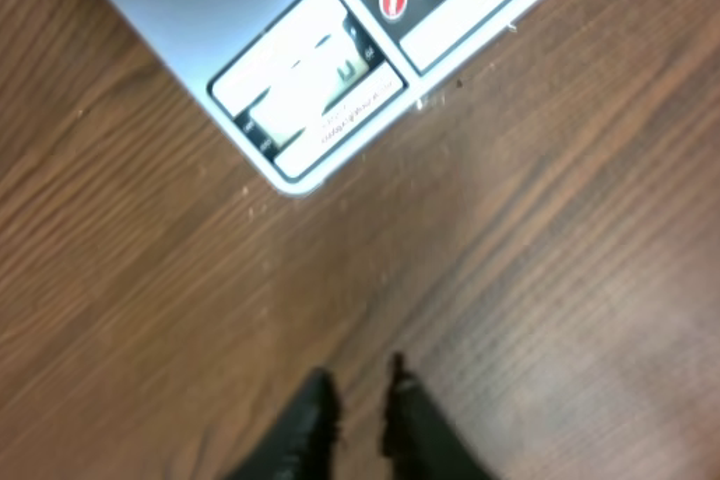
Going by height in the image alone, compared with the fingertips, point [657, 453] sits lower.
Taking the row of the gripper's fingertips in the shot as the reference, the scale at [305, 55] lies above it.
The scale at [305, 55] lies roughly 14.4 centimeters from the fingertips.
